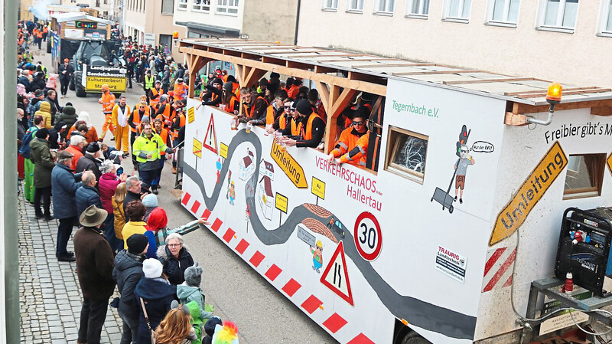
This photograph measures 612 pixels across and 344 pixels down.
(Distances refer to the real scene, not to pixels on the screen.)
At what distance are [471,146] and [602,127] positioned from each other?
1.53 metres

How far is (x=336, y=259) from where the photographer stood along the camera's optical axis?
837cm

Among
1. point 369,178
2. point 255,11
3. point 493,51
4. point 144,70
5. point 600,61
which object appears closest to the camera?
point 369,178

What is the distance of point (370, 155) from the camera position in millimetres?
7992

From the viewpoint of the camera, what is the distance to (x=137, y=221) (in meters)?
7.94

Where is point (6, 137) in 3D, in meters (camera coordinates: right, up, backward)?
(-2.53, 0.29, -5.59)

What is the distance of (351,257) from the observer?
807 centimetres

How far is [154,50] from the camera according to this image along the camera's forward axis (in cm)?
3947

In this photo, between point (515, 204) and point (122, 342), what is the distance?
4.35 m

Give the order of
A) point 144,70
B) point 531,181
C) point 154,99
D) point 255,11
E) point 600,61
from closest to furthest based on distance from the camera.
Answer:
point 531,181
point 600,61
point 154,99
point 255,11
point 144,70

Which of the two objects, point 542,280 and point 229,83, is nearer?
point 542,280

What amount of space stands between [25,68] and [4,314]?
67.3 feet

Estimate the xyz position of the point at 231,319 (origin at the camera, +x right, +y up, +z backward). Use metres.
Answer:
(-1.02, -2.02, -9.04)

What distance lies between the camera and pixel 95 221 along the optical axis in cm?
750

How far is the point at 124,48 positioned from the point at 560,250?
1534 inches

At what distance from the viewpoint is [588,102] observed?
632cm

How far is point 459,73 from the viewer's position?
26.8 feet

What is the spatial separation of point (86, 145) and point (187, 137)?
2.58 m

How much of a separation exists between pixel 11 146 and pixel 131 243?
1.53 m

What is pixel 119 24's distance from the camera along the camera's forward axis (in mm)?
67000

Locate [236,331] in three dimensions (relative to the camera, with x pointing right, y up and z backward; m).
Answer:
(-0.58, -1.33, -5.52)

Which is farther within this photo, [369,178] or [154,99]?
[154,99]

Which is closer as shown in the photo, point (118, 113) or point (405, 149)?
point (405, 149)
